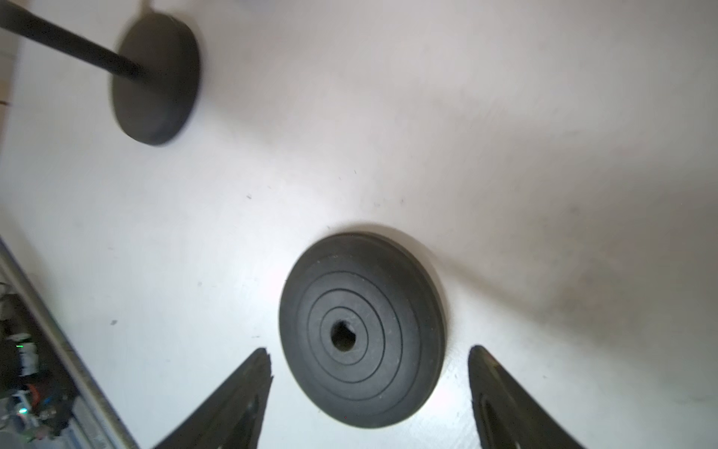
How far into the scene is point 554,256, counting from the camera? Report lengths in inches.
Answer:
4.9 in
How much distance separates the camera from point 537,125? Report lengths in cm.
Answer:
12.7 cm
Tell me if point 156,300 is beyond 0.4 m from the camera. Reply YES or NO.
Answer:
NO
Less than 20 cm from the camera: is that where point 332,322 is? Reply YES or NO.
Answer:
YES
